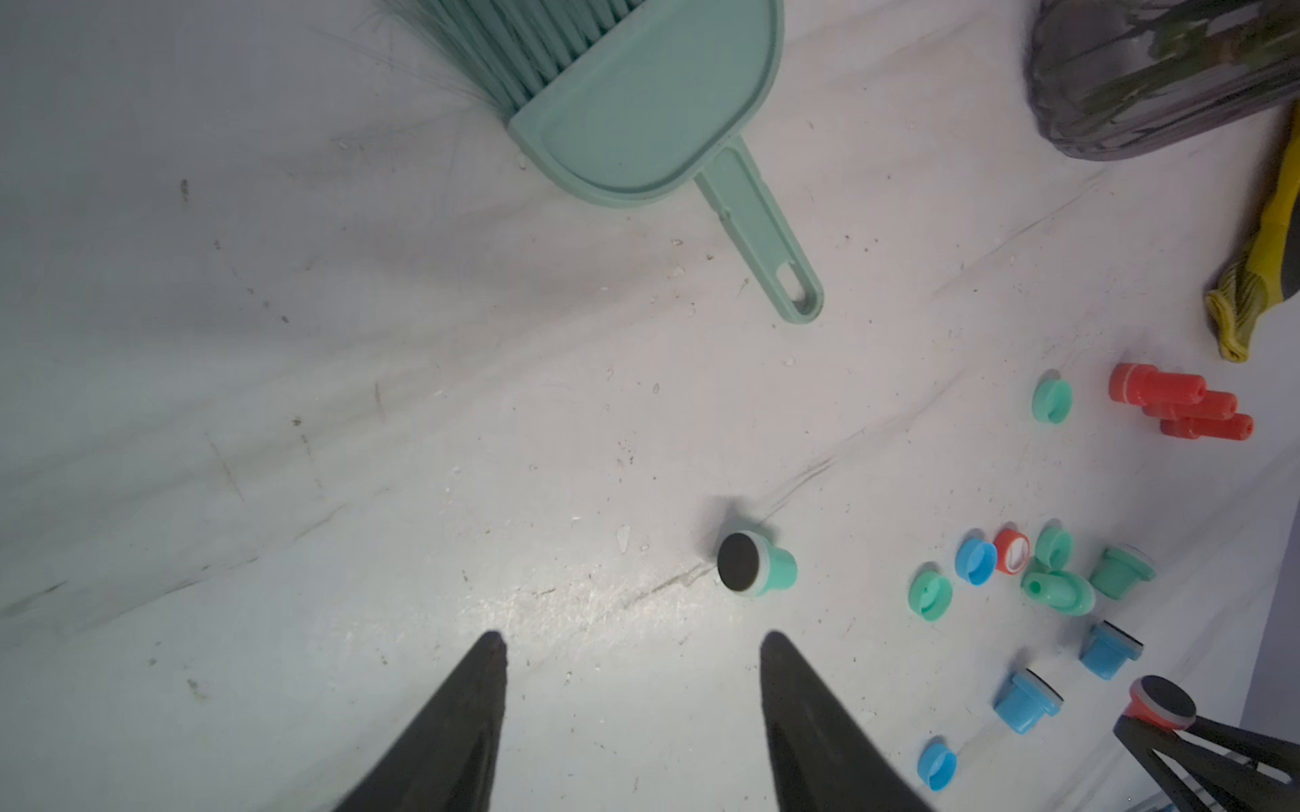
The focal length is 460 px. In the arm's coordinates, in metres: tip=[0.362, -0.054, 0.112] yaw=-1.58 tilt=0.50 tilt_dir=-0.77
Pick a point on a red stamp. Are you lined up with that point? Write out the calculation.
Red stamp: pixel (1162, 702)
Where the gripper would land: (556, 508)
Offset right in the picture ≈ 0.356 m
Offset up in the picture ≈ -0.144 m
Picture right, in the arm's axes = (cos(yaw), sin(yaw)) = (cos(-1.58), sin(-1.58)) = (-0.009, -1.000)
Picture up, in the arm's axes = (-sin(yaw), cos(yaw)) = (1.000, -0.009)
Move = offset right × picture right + offset up × picture up = 0.356 × (-0.009, -1.000) + (-0.144) × (1.000, -0.009) = (-0.147, -0.355) m
Target = tip + move = (0.362, -0.054) + (-0.147, -0.355) = (0.215, -0.409) m
Length of the move = √((-0.147)² + (-0.355)²) = 0.384 m
Lined up (within 0.02 m)? 0.384 ≥ 0.02, so no
